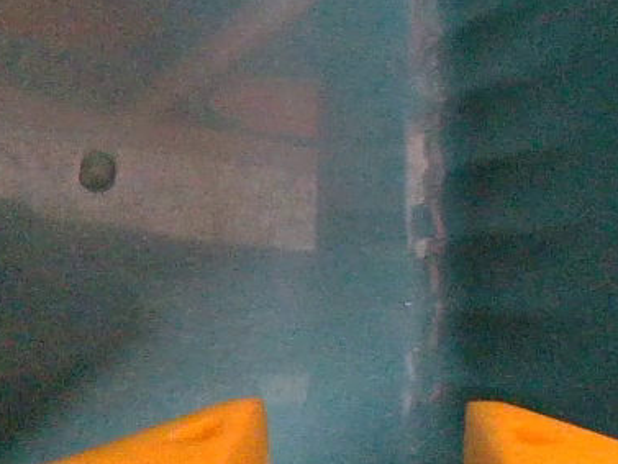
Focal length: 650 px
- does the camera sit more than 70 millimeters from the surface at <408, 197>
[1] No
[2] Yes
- [2]
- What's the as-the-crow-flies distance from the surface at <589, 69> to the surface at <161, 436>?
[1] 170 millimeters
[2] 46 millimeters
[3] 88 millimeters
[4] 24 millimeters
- [3]
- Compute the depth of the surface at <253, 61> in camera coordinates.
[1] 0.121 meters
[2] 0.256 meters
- [1]
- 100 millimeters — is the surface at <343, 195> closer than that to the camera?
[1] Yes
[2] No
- [2]
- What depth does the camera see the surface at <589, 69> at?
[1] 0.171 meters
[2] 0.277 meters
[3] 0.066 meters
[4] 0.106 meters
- [4]
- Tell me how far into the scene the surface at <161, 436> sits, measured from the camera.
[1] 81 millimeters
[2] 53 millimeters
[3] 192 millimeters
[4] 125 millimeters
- [1]
